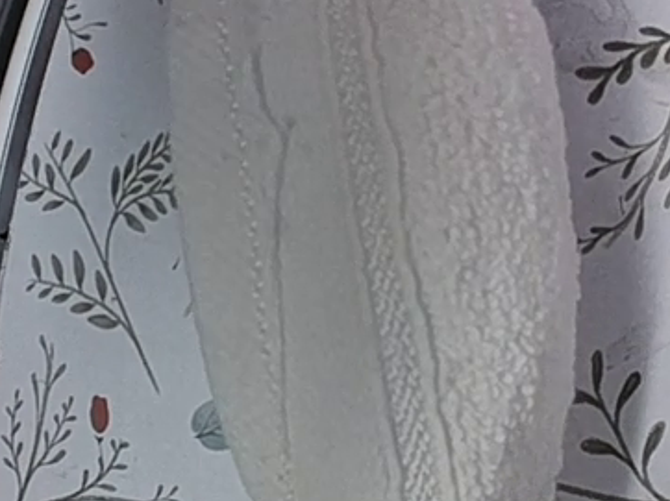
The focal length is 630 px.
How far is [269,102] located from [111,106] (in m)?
0.086

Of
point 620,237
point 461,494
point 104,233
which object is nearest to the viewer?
point 461,494

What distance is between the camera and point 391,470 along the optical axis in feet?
0.221

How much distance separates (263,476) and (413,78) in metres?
0.050

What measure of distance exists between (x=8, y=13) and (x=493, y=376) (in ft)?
0.622

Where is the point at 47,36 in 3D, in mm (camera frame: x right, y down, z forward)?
(-92, -66, 178)

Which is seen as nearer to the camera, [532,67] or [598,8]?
[532,67]

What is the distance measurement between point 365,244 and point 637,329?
6.7 centimetres

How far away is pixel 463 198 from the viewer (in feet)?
0.228

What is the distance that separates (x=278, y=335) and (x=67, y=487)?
0.098m

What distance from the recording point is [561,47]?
118 millimetres

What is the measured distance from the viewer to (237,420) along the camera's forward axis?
0.245 ft

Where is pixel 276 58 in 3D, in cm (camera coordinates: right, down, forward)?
(-0.7, -2.3, 7.4)

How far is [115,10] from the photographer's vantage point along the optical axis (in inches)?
5.83

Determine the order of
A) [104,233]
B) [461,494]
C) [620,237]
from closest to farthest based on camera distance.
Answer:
1. [461,494]
2. [620,237]
3. [104,233]

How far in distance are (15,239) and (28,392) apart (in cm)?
3.9

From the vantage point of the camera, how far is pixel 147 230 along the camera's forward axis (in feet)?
0.450

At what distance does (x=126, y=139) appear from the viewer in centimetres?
14.2

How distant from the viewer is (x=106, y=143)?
14.3 centimetres

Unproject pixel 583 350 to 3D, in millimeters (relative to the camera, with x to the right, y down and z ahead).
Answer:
(46, 19, 110)

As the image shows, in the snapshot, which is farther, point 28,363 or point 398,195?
point 28,363

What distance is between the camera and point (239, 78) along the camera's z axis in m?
0.075
